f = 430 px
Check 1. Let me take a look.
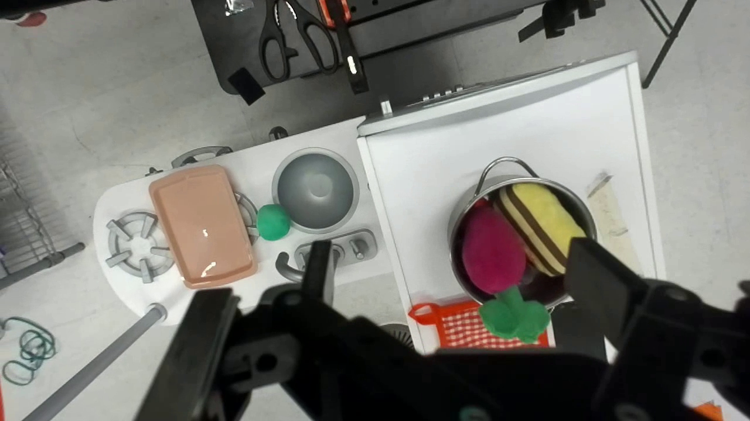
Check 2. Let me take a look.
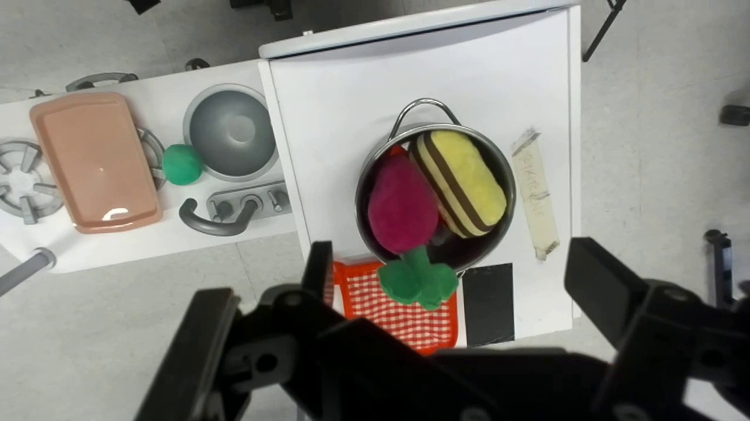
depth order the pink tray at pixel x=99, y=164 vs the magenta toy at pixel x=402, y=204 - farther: The pink tray.
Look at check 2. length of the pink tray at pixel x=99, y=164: 9.0 inches.
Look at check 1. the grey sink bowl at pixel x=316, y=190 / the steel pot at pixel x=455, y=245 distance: 19.8 inches.
